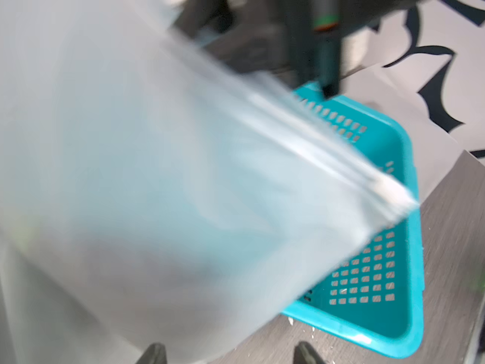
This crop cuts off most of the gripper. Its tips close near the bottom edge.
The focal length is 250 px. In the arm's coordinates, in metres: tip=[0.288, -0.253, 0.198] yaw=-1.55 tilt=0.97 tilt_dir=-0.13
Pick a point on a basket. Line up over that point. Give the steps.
Basket: pixel (364, 305)
Going straight down, the gripper lands at: (187, 356)
Offset right in the picture ≈ 0.169 m
Offset up in the picture ≈ 0.042 m
Picture right, in the arm's axes = (cos(yaw), sin(yaw)) = (cos(-1.55), sin(-1.55)) = (0.021, -1.000)
Picture up, in the arm's axes = (-sin(yaw), cos(yaw)) = (1.000, 0.021)
Move = offset right × picture right + offset up × picture up = 0.169 × (0.021, -1.000) + 0.042 × (1.000, 0.021) = (0.046, -0.168) m
Goal = tip + move = (0.288, -0.253) + (0.046, -0.168) = (0.334, -0.421) m
Distance to move = √(0.046² + (-0.168)²) = 0.174 m
Lined up already (within 0.02 m)? 0.174 ≥ 0.02, so no
